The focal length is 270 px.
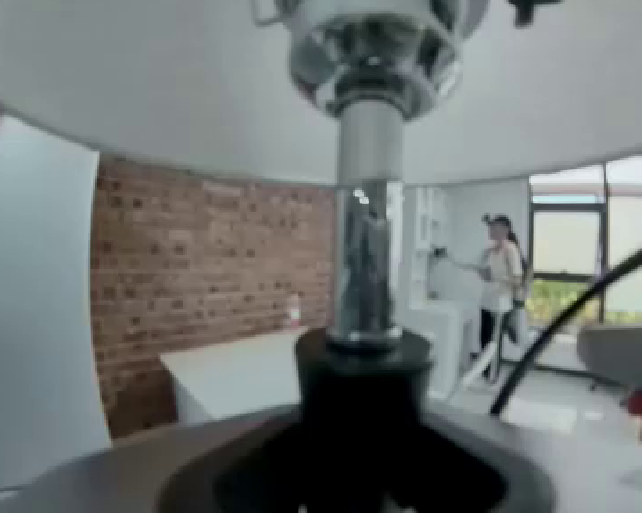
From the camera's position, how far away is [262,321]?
1430 mm

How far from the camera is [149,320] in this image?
1015mm

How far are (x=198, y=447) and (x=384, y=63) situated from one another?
115mm

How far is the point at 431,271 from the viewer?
3121 mm

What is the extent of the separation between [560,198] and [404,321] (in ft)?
7.961

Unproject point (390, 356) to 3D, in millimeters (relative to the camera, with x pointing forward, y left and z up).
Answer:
(67, -18, -27)

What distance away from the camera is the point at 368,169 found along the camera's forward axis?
71 millimetres

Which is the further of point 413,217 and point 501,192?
point 501,192

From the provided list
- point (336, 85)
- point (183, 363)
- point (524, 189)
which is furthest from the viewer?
point (524, 189)

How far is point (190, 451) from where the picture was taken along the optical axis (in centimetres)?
5.7

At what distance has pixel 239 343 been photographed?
113.7cm

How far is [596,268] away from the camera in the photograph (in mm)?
2153

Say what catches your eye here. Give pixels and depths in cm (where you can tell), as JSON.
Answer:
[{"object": "worktop", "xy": [241, 368], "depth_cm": 88.0}, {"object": "chrome stem", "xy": [366, 243], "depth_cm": 7.0}, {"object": "cord", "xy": [635, 260]}, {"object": "shade", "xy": [45, 24]}]

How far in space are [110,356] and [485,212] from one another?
11.402 feet

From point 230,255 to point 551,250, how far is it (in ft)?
10.883

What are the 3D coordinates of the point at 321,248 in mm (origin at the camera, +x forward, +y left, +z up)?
(1753, -5, 53)

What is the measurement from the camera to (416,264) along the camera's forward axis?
85.54 inches

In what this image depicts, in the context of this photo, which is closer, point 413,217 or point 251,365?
point 251,365
